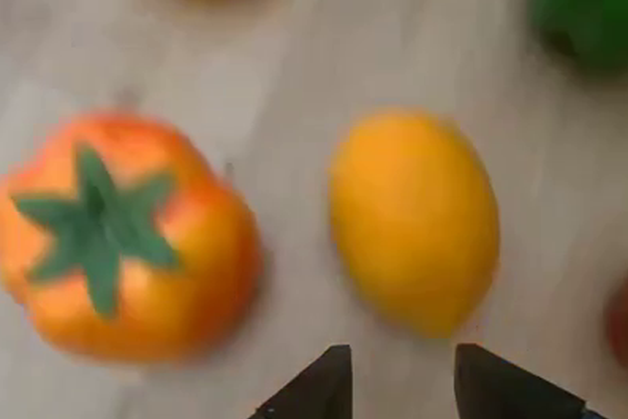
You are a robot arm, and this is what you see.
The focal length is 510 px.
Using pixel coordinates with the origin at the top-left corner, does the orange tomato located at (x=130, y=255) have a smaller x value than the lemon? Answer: yes
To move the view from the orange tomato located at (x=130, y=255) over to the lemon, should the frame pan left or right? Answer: right
